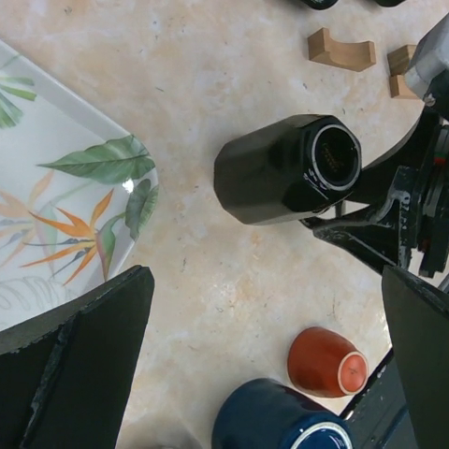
Input: In the direction the gripper is pointing, how far off is the orange mug? I need it in m.
Output: about 0.055 metres
Input: Am I, at my fingertips, closer than 0.52 metres to the leaf-print tray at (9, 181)? (yes/no)
Output: yes
Input: Does the orange mug lie on the left-hand or right-hand side of the gripper?
Output: right
